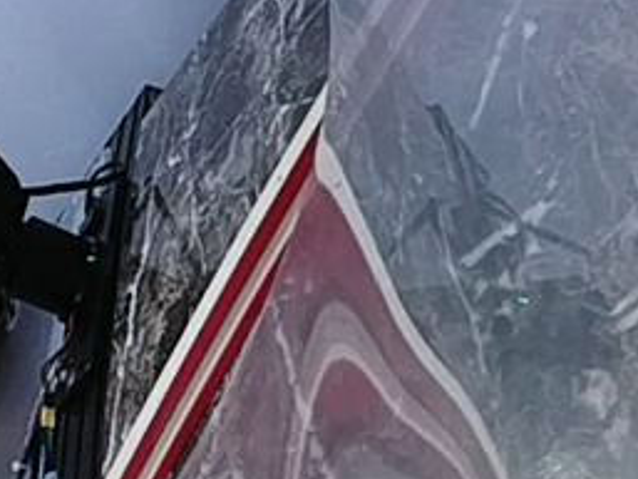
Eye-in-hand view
(1) In this image, which is closer: the spot at x=301, y=157 or the spot at x=619, y=336? Use a full sentence.
Solution: Between the spot at x=619, y=336 and the spot at x=301, y=157, the nearer to the camera turns out to be the spot at x=619, y=336.
(2) I'm trying to figure out how much farther back the spot at x=338, y=378 is than the spot at x=631, y=162. Any idea (millimetres)? Use a full sentence.
Solution: The depth gap between the spot at x=631, y=162 and the farther spot at x=338, y=378 is 86 millimeters.
(3) Which one is deeper in the image, the spot at x=562, y=120 or the spot at x=16, y=460? Use a full sentence.
Solution: Comparing the spot at x=16, y=460 with the spot at x=562, y=120, the object at greater depth is the spot at x=16, y=460.
(4) Tell me the distance between the spot at x=562, y=120 and the spot at x=16, y=460. In millimetres, please. Use a full sentence.
Solution: Measured point to point, the spot at x=562, y=120 and the spot at x=16, y=460 are 560 millimeters apart.
(5) Depth reading at the spot at x=604, y=145 (millimetres)? Use a full sentence.
Solution: The range from the camera to the spot at x=604, y=145 is 240 millimeters.
(6) Length of the straight line joining the spot at x=301, y=157 and the spot at x=338, y=378 (millimetres)? Use a full sentence.
Solution: The real-world distance between the spot at x=301, y=157 and the spot at x=338, y=378 is approximately 120 millimeters.
(7) Give me the direct distance from the spot at x=619, y=336 to the spot at x=631, y=162. In millimetres, please. Use a full sentence.
Solution: The Euclidean distance from the spot at x=619, y=336 to the spot at x=631, y=162 measures 52 millimeters.
